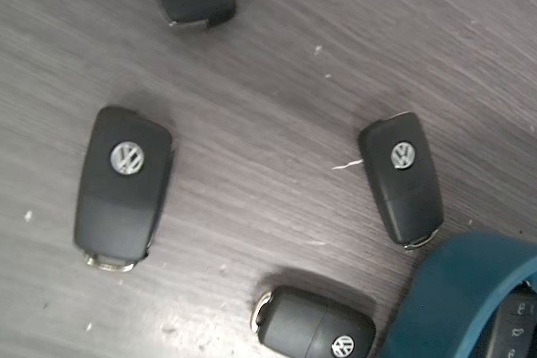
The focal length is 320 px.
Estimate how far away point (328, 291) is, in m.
0.187
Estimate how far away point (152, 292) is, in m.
0.166
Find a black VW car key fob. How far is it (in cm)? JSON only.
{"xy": [391, 141], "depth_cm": 15.9}
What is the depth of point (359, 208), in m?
0.181
